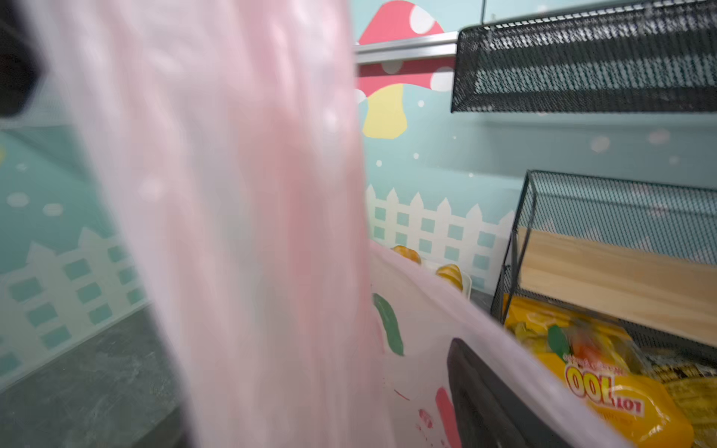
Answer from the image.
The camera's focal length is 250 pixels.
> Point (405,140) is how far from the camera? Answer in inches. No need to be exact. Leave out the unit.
21
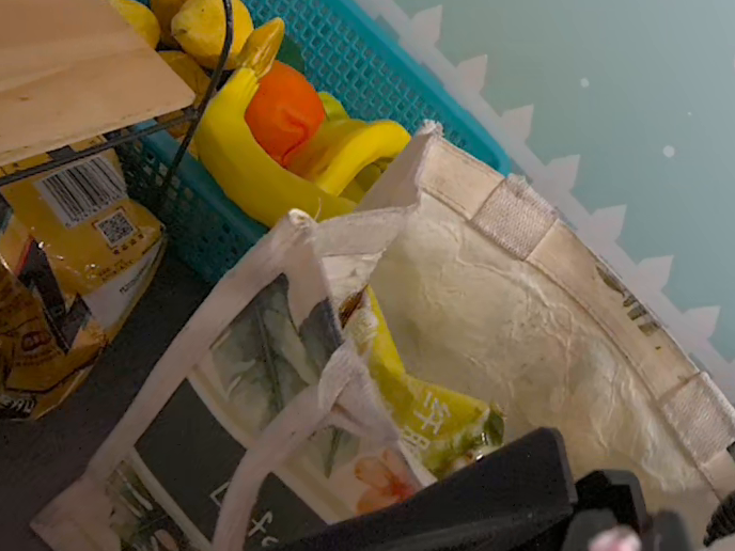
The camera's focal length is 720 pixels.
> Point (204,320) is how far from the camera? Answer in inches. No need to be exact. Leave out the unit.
14
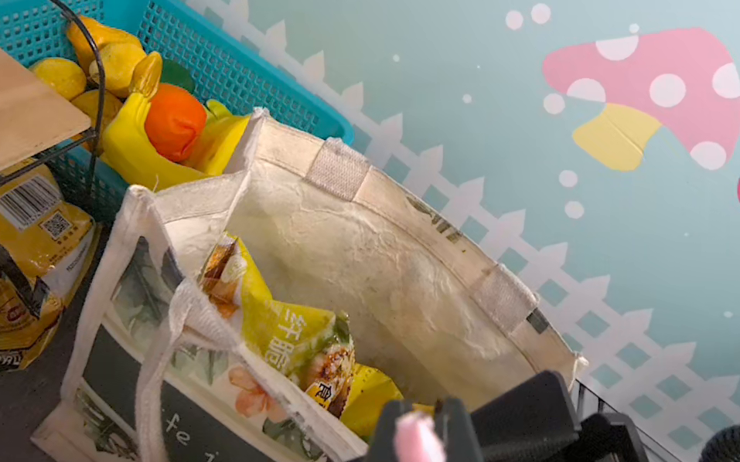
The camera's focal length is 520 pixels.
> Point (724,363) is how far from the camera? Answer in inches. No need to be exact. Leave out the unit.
23
